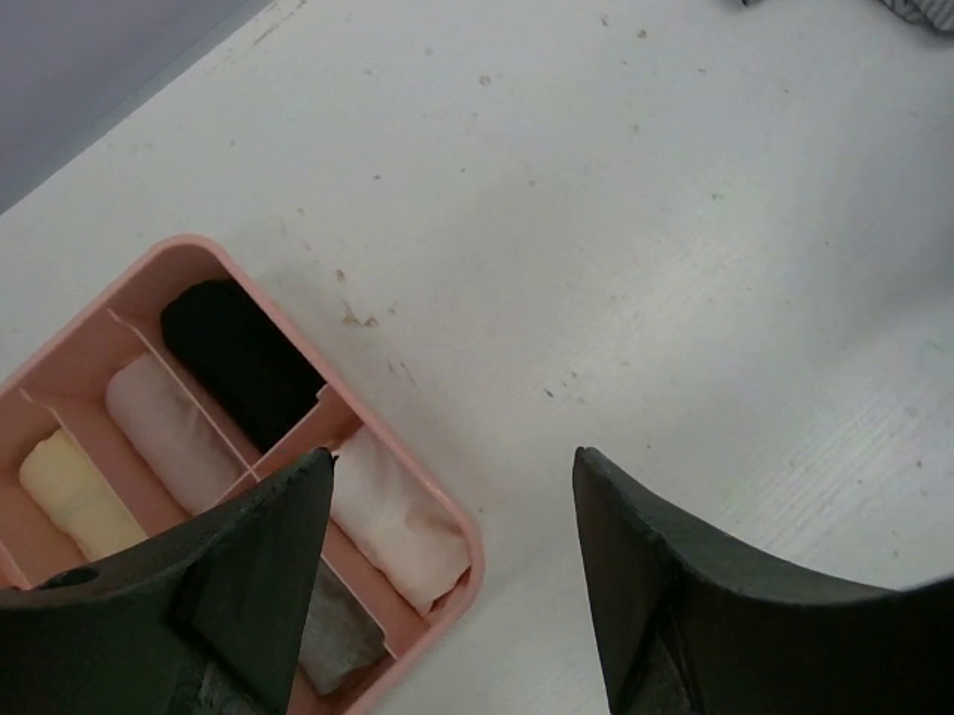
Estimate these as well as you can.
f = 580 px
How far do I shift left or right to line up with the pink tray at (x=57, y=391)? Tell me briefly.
21.9 centimeters to the left or so.

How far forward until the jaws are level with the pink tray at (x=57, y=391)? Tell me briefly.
11.3 centimeters ahead.

